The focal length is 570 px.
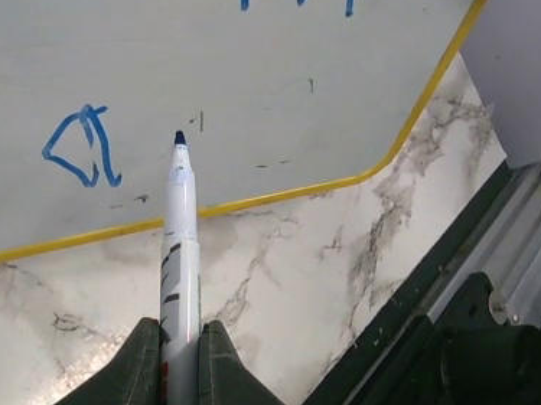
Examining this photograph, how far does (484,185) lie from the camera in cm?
56.4

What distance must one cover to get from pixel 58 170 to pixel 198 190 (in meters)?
0.062

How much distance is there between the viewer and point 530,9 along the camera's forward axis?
0.593 m

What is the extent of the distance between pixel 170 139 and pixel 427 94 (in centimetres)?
12.3

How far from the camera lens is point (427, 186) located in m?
0.488

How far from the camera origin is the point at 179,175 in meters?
0.149

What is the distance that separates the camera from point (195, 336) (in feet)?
0.422

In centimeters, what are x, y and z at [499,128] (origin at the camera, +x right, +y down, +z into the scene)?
(24.9, -7.8, 65.8)

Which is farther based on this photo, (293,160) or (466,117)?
(466,117)

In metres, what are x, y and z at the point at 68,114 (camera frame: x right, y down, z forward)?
(-0.062, -0.027, 0.170)

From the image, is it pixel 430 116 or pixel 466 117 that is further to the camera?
pixel 466 117

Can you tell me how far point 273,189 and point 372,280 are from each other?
17.8cm

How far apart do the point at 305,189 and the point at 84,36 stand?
0.453 ft

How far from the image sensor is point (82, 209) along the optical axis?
203 mm

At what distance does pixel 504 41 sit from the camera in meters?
0.617

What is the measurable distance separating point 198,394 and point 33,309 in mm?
152

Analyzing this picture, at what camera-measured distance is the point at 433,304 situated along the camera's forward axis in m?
0.455

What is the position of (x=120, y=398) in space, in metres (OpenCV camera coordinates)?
(-0.025, 0.032, 0.088)

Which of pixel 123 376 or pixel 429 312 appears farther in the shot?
pixel 429 312

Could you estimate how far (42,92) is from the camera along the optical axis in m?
0.160

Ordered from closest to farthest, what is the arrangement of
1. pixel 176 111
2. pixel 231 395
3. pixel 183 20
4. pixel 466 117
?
1. pixel 231 395
2. pixel 183 20
3. pixel 176 111
4. pixel 466 117

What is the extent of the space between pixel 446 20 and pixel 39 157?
161mm

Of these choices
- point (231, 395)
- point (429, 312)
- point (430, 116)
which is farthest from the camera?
point (430, 116)
